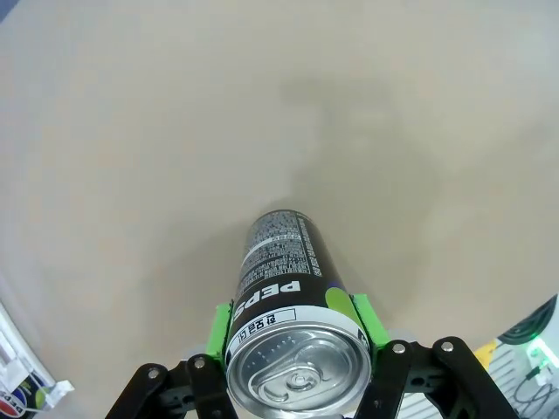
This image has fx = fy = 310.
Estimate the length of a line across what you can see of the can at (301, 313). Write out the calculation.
Actual span ≈ 4.9 cm
Endpoints: (232, 313), (356, 313)
Apparent span = 356 − 232 = 124 px
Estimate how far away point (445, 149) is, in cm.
23.1
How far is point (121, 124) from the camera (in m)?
0.23
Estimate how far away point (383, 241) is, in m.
0.25
